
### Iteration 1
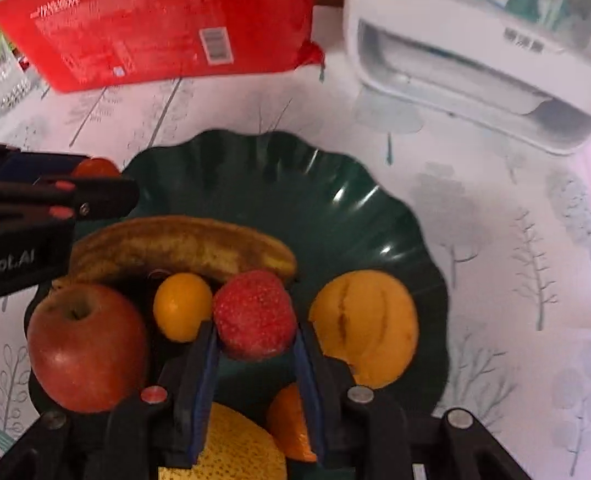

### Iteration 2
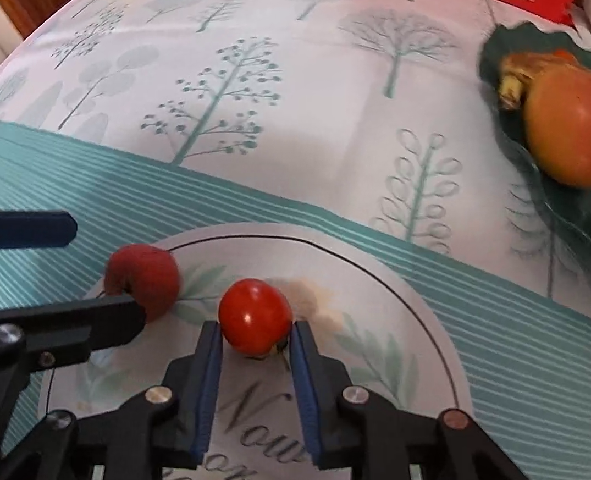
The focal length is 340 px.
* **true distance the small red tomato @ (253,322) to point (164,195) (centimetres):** 9.2
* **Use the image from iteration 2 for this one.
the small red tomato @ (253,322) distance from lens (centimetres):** 10.8
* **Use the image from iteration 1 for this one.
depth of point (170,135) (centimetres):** 24.0
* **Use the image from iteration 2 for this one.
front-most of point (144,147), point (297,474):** point (297,474)
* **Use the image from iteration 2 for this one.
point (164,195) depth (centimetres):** 16.3
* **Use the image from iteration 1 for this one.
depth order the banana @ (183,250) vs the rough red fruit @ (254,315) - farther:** banana
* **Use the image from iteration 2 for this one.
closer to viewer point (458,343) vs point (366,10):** point (458,343)
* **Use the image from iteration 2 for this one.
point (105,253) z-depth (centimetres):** 15.2
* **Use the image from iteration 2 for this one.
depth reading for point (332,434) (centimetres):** 6.9
